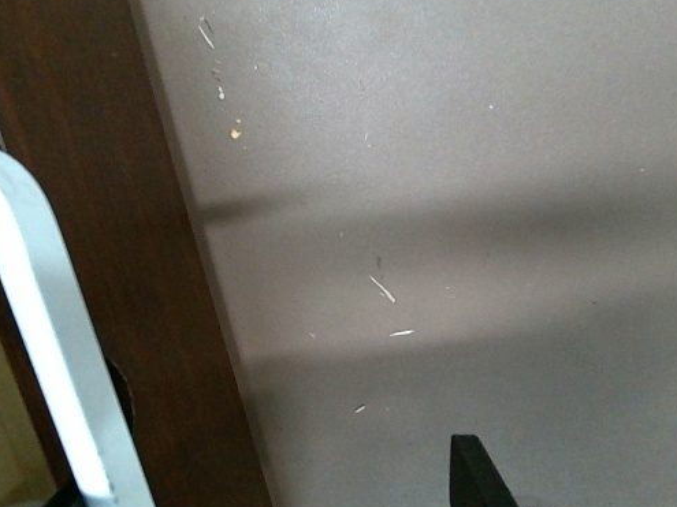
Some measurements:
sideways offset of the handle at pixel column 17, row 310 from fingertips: 5.3 cm left
